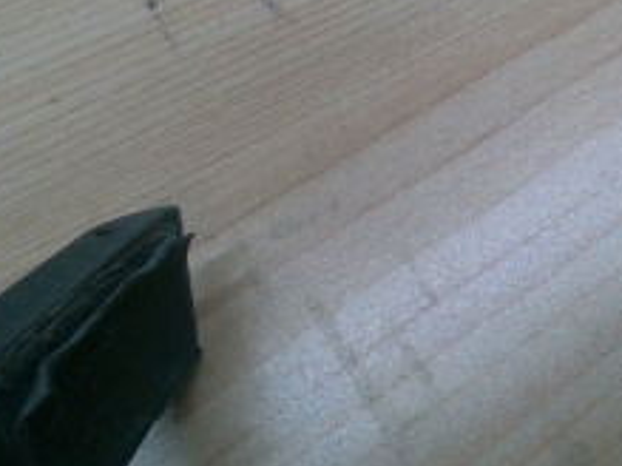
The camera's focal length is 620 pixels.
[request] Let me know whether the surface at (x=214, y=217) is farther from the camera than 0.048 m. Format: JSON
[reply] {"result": true}
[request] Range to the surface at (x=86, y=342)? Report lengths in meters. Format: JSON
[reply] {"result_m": 0.069}
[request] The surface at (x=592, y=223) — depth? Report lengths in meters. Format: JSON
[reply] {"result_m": 0.099}
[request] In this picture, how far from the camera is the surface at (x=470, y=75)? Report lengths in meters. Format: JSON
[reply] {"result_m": 0.113}
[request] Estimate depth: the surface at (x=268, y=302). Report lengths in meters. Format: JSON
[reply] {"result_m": 0.104}
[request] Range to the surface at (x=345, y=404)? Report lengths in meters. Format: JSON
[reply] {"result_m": 0.096}
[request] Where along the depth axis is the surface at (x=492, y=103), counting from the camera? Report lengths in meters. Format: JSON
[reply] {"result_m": 0.110}
